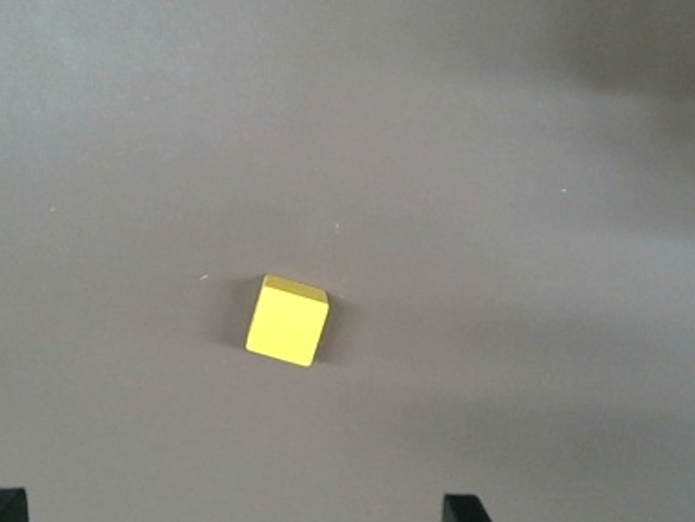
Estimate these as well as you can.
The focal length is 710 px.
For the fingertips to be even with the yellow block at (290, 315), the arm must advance 14in.
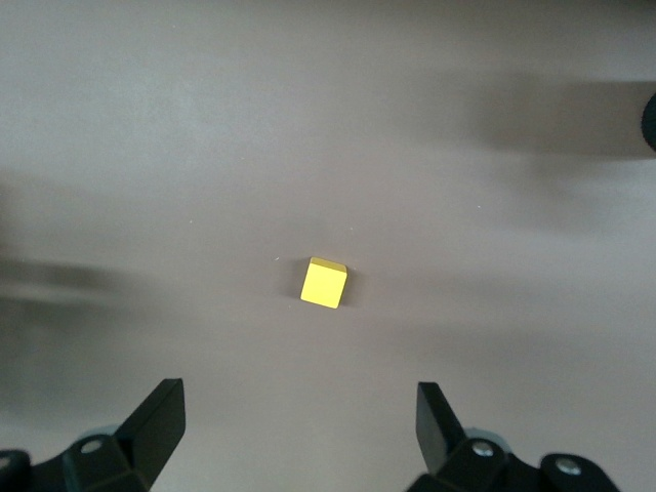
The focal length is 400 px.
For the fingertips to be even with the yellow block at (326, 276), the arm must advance 14in.
